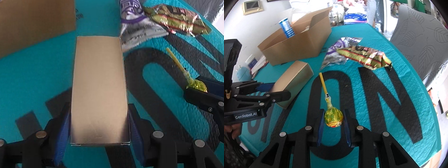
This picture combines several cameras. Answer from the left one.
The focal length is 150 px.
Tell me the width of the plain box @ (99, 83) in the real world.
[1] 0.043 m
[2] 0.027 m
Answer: 1
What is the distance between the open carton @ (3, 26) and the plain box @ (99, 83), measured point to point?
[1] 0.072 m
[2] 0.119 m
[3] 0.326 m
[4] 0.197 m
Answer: 2
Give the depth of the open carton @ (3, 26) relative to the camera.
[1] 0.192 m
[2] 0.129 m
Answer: 2
